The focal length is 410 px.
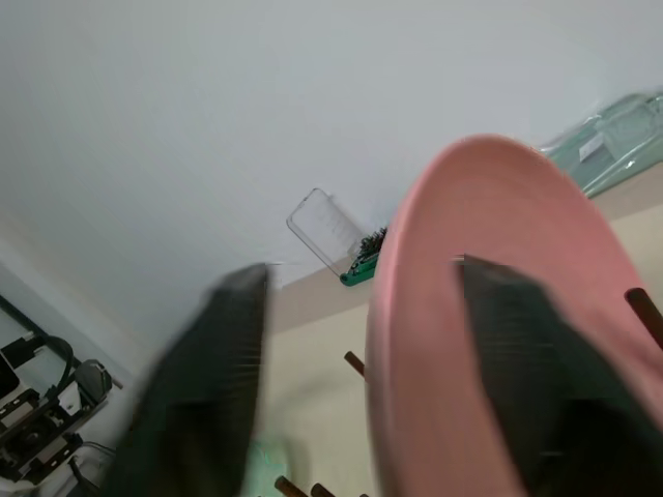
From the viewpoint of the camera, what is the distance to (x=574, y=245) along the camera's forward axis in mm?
179

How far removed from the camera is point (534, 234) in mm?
170

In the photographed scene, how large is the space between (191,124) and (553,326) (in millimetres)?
840

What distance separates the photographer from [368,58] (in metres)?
0.57

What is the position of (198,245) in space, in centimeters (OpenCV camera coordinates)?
(-32.3, -0.4, 105.0)

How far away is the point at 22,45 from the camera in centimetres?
88.1

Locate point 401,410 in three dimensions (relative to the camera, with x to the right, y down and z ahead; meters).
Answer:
(0.017, 0.035, 0.088)

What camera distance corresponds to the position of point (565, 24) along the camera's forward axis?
0.45 m

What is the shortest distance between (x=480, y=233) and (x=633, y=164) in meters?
0.35

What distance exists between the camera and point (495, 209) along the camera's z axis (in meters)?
0.16

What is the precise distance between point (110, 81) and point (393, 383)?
94.9cm

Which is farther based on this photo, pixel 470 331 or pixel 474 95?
pixel 474 95

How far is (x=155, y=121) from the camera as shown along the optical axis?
2.762ft

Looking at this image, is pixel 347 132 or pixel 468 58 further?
pixel 347 132

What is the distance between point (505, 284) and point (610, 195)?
1.357 feet

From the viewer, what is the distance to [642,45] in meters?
0.43

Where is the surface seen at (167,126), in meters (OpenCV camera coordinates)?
(-0.323, -0.249, 0.839)

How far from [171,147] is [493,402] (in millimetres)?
901

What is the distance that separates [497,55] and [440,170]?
461 millimetres

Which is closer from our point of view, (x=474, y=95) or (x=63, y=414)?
(x=63, y=414)

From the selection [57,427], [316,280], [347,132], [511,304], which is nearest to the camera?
[511,304]

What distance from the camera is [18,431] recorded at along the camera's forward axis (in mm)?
265

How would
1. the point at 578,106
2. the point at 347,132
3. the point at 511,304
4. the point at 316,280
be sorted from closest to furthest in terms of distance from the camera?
the point at 511,304, the point at 578,106, the point at 347,132, the point at 316,280
